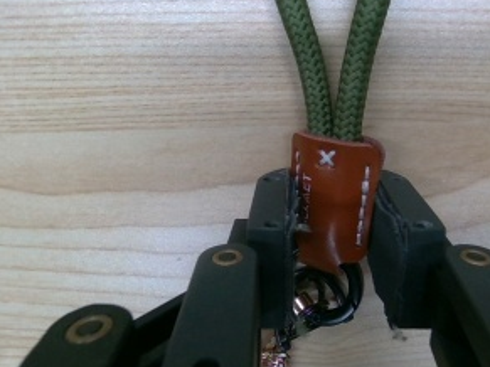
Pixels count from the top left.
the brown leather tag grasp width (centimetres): 1.6
